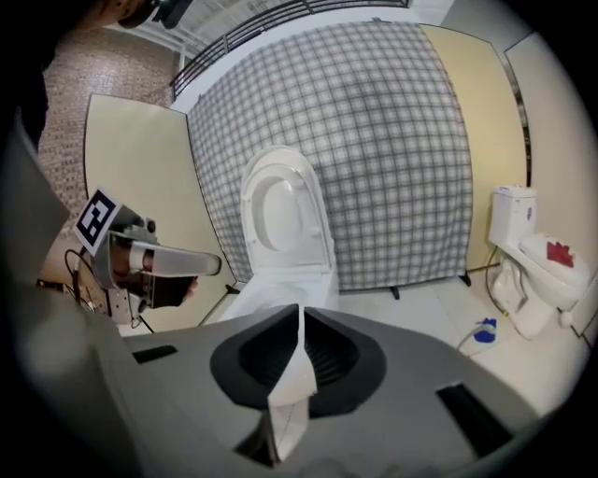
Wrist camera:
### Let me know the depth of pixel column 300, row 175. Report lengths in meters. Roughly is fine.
~0.49 meters

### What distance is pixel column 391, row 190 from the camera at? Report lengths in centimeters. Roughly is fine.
~63 centimeters

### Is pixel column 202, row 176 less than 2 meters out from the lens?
yes

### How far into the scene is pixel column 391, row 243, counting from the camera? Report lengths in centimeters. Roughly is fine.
~73 centimeters

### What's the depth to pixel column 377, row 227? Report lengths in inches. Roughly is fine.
~28 inches

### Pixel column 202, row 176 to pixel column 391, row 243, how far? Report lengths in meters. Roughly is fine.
~1.51 meters

